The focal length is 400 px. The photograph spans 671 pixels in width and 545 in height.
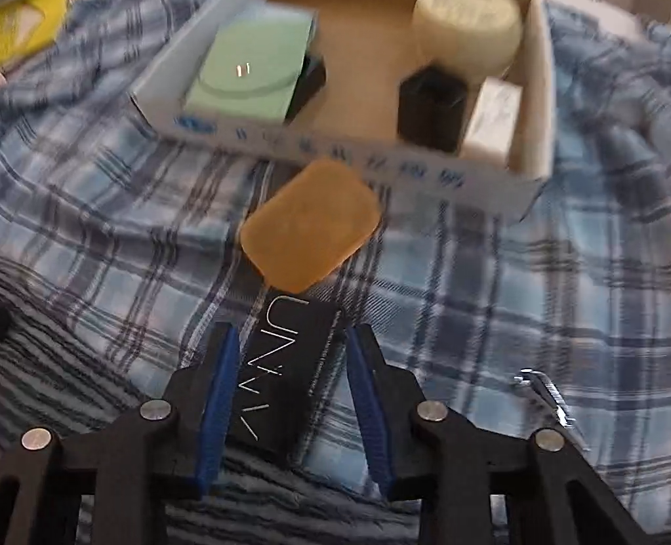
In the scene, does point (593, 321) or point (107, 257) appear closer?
point (593, 321)

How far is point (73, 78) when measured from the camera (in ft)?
0.93

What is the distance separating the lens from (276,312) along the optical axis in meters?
0.17

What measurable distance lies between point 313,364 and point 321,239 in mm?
54

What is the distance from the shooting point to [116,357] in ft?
0.60

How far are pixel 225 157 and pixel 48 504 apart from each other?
0.710 feet

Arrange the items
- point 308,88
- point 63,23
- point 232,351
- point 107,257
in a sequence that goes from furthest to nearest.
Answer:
point 63,23 → point 308,88 → point 107,257 → point 232,351

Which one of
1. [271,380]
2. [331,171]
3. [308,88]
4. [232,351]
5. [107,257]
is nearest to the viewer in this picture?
[232,351]

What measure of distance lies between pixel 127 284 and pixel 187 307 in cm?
4.4

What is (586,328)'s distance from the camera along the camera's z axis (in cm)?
16.6

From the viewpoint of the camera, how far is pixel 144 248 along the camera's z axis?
210 millimetres

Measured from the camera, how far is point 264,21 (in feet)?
0.84

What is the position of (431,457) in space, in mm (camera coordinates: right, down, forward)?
(20, 37, 73)

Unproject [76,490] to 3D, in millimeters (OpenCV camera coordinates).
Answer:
(-51, 47, 62)

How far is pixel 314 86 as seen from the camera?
0.24 meters

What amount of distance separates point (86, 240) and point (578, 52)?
1.230ft

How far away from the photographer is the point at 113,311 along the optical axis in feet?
0.65

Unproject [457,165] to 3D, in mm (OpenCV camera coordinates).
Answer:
(57, -47, 174)

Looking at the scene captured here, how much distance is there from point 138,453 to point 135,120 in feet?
0.83

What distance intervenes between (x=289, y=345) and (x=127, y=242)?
121mm

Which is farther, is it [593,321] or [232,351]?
[593,321]

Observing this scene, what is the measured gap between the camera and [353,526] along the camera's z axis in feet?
0.43

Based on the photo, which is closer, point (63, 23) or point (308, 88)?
point (308, 88)
